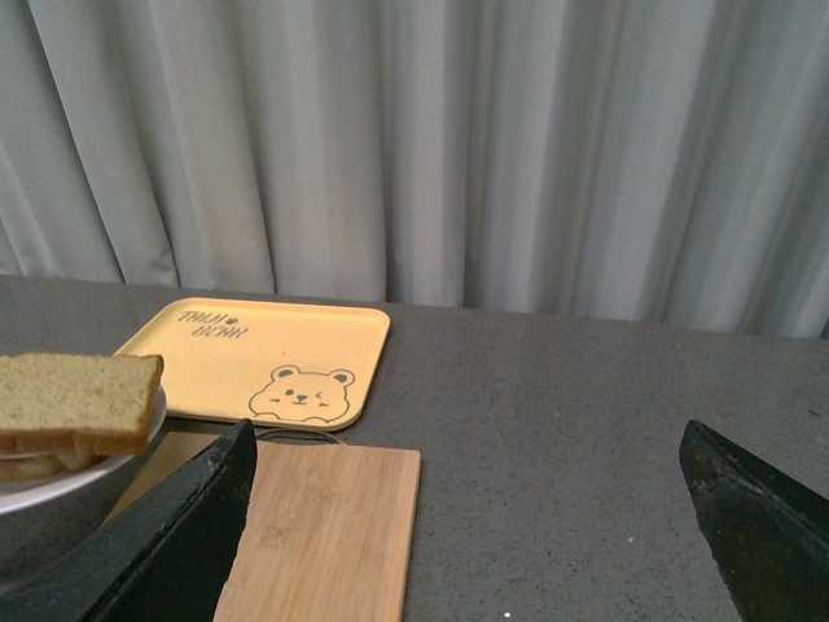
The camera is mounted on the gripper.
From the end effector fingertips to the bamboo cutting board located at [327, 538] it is 319 millimetres.
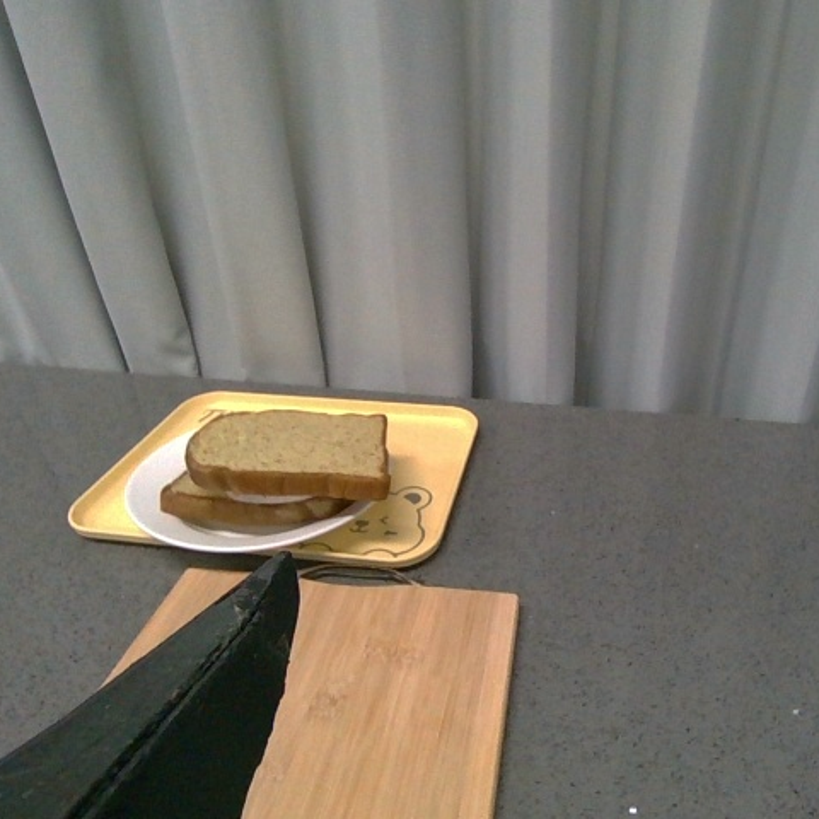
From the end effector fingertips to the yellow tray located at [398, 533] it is 447 millimetres.
